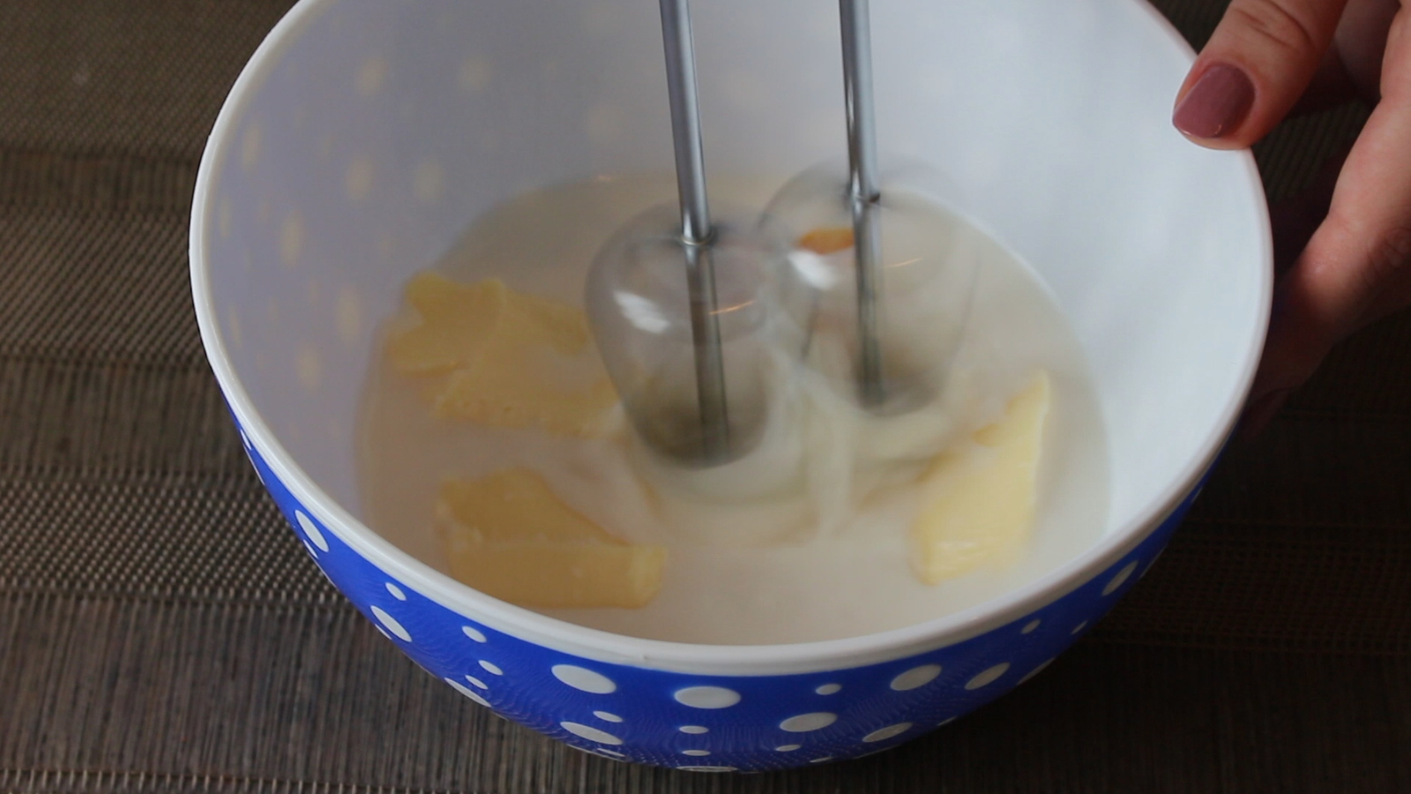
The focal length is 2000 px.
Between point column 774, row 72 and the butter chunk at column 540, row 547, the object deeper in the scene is point column 774, row 72.
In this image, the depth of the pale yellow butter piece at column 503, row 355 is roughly 42 centimetres.
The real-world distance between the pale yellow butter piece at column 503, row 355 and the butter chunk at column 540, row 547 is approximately 6 centimetres.
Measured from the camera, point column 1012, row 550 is 39 centimetres away.
